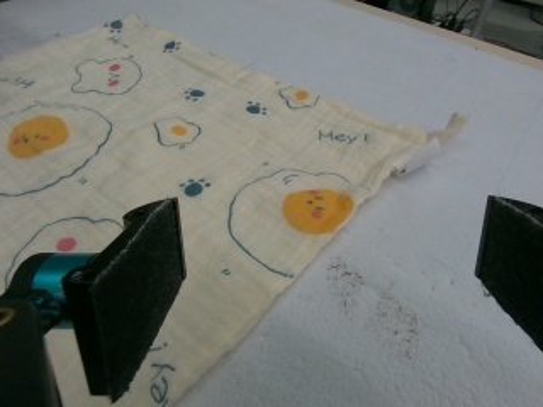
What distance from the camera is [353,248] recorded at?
0.597 feet

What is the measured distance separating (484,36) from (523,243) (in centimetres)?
228.3

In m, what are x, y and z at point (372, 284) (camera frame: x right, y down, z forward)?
(0.047, 0.037, 0.169)

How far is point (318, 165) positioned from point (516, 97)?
185mm

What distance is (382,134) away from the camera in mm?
243

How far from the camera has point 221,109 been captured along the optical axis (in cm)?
26.0

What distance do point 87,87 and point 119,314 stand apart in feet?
0.835

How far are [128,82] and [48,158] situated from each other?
0.090 m

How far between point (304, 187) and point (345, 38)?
20.4cm

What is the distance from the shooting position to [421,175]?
0.715 feet

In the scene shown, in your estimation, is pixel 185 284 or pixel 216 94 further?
pixel 216 94

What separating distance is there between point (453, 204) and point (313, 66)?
0.167 m

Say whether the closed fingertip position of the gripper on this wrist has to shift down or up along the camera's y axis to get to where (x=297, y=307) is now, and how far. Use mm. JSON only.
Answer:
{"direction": "down", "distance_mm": 39}

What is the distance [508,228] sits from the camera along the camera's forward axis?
0.277ft

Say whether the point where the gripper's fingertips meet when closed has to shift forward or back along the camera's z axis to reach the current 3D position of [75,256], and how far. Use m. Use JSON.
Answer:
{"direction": "back", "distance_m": 0.033}

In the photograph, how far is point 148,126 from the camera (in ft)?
0.808

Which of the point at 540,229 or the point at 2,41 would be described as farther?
the point at 2,41

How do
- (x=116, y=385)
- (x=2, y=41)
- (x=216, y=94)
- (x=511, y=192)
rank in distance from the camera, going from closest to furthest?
1. (x=116, y=385)
2. (x=511, y=192)
3. (x=216, y=94)
4. (x=2, y=41)

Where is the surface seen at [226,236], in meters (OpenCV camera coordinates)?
(-0.022, 0.017, 0.186)

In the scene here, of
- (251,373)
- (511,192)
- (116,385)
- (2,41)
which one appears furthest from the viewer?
(2,41)

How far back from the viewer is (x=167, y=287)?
0.308 ft

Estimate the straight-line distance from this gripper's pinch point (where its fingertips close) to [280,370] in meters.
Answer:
0.067

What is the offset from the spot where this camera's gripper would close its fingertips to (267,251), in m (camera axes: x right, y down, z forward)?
(-0.017, 0.017, 0.068)

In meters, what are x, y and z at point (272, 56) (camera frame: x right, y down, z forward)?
(0.001, -0.125, 0.314)

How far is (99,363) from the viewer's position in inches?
2.63

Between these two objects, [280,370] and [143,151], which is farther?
[143,151]

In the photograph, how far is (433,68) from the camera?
30.6cm
